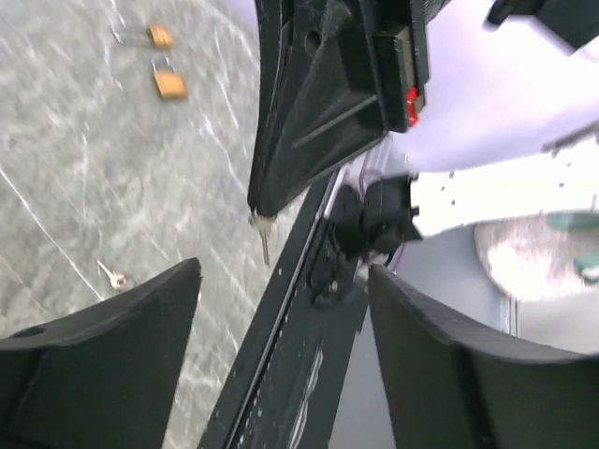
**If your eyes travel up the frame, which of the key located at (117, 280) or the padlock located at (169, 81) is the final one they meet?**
the padlock

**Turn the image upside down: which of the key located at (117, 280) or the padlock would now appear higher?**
the key

